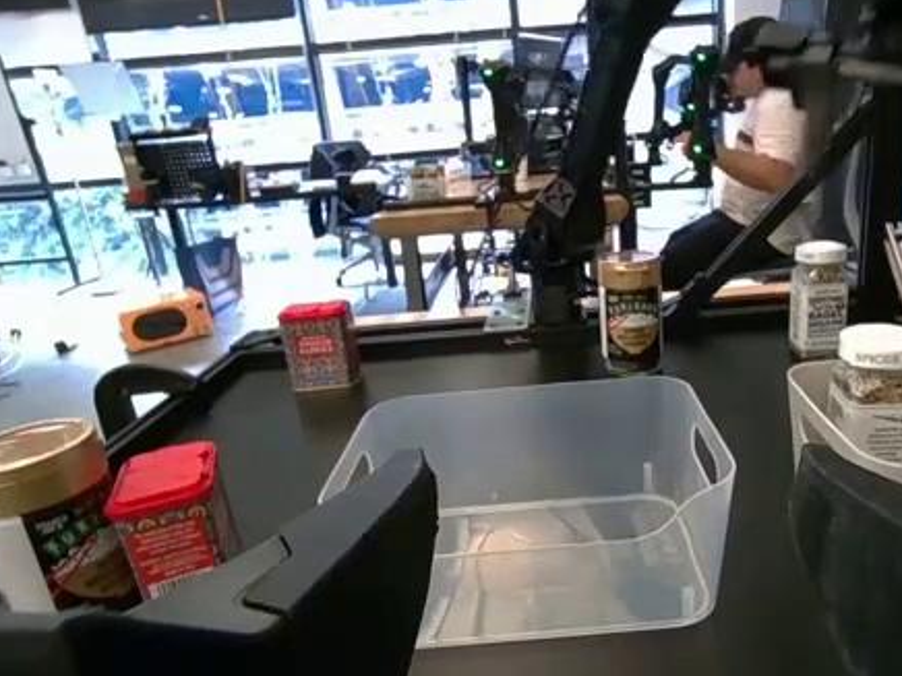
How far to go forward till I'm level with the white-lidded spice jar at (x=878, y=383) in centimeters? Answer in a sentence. Depth-wise, along the approach, the white-lidded spice jar at (x=878, y=383) lies in front of the fingers by 24.6 centimetres.
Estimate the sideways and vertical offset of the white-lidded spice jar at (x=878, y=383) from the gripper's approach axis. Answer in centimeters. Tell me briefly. The gripper should go 16.9 centimetres right and 7.6 centimetres down.
